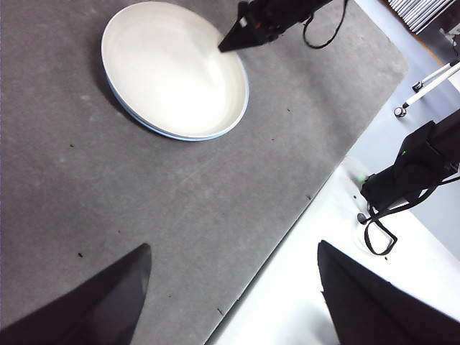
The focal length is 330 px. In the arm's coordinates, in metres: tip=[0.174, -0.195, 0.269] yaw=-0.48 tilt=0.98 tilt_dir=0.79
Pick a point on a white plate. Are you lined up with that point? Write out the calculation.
White plate: pixel (168, 68)
Spot straight below the gripper: (133, 330)
Gap right in the picture ≈ -0.009 m (as if seen from straight overhead; perspective puts the point's pixel right of the landing spot)
Gap up in the picture ≈ 0.342 m
Picture right, in the arm's axes = (cos(yaw), sin(yaw)) = (cos(-0.48), sin(-0.48)) = (0.887, -0.462)
Picture up, in the arm's axes = (-sin(yaw), cos(yaw)) = (0.462, 0.887)
Move = gap right × picture right + gap up × picture up = -0.009 × (0.887, -0.462) + 0.342 × (0.462, 0.887) = (0.150, 0.308) m
New position = tip + move = (0.174, -0.195) + (0.150, 0.308) = (0.324, 0.113) m
Length of the move = √(0.150² + 0.308²) = 0.343 m
Lined up (within 0.02 m)? 0.343 ≥ 0.02, so no
